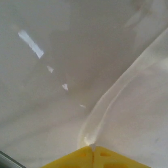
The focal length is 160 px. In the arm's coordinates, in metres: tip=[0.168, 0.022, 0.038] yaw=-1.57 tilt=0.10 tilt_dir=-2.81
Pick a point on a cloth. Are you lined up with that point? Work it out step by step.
Cloth: pixel (163, 120)
Where the gripper would land: (92, 127)
Gap right in the image ≈ 0.050 m
Gap up in the image ≈ 0.006 m
Image right, in the arm's axes = (cos(yaw), sin(yaw)) = (cos(-1.57), sin(-1.57)) = (0.001, -1.000)
Image up, in the arm's axes = (-sin(yaw), cos(yaw)) = (1.000, 0.001)
Move = gap right × image right + gap up × image up = 0.050 × (0.001, -1.000) + 0.006 × (1.000, 0.001) = (0.006, -0.050) m
Target = tip + move = (0.168, 0.022) + (0.006, -0.050) = (0.174, -0.028) m
Distance to move = √(0.006² + (-0.050)²) = 0.050 m
Lined up (within 0.02 m)? 0.050 ≥ 0.02, so no
